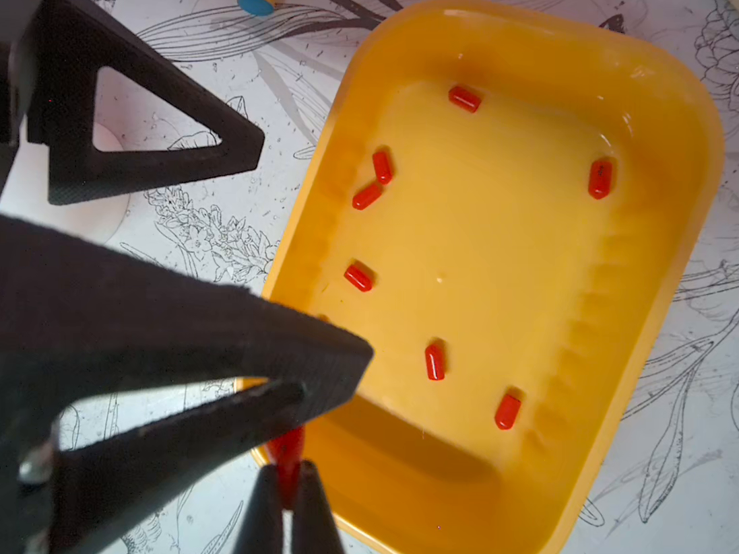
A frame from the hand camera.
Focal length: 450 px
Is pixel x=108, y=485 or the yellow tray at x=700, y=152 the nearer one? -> Pixel x=108, y=485
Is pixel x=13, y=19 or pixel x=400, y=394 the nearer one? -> Pixel x=13, y=19
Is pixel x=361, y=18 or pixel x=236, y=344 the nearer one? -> Pixel x=236, y=344
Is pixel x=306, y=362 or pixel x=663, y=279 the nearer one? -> Pixel x=306, y=362
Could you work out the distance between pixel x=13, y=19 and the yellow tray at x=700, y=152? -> 25.1 centimeters
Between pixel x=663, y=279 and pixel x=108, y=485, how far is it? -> 21.8 centimeters
